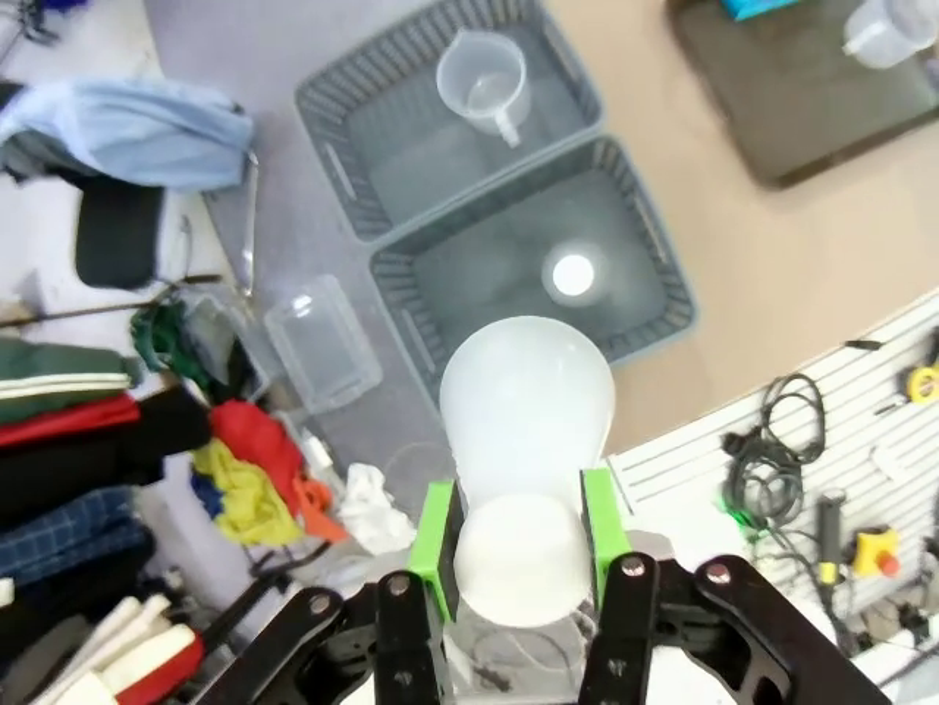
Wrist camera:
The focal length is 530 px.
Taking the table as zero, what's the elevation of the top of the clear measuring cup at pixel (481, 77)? 0.127 m
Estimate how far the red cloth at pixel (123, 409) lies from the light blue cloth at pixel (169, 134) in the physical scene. 0.755 m
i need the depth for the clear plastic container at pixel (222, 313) 1.604 m
